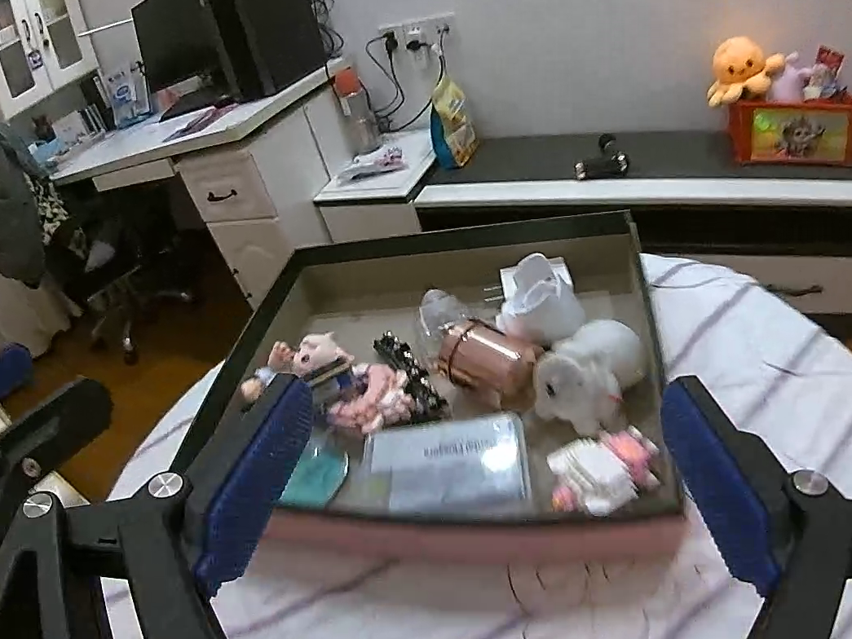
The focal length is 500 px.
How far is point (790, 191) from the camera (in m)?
0.960
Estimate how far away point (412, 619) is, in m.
0.202
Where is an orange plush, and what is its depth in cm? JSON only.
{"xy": [739, 67], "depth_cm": 100.2}
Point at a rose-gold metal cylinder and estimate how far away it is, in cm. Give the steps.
Pixel: (482, 358)
Edges: (442, 344), (532, 382)
Size in pixels = √((532 − 442)² + (382 − 344)²) = 98 px
True size ≈ 6.0 cm
Depth = focal length × true size / size in pixels = 500 × 6.0 / 98 = 30.6 cm
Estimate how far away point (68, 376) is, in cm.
157.4
